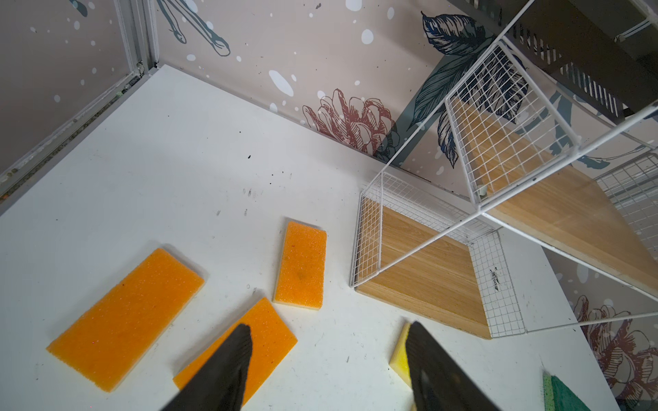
Would 'it's to the left of the orange foam sponge near (106, 341)' be a correct hint for locating the yellow foam sponge near (398, 363) in this photo?
no

From the camera's view, is it false that the yellow foam sponge near (398, 363) is to the right of the gripper?
no

With one ping from a sonar on the camera, would it pick up the echo off the yellow foam sponge near (398, 363) after the one off the orange foam sponge near (106, 341)?
yes

